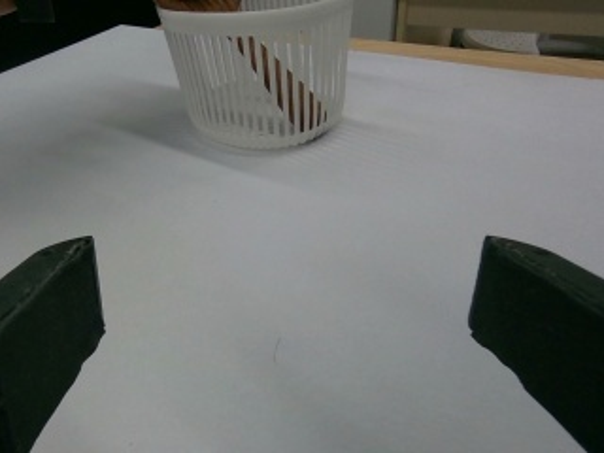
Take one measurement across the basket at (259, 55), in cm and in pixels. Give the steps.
Physical size ≈ 11.7 cm
Edge pixels: (178, 74), (344, 74)
Size in pixels = 344 - 178 = 166 px
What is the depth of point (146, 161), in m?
0.312
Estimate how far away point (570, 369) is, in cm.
7.1
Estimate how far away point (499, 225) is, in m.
0.215
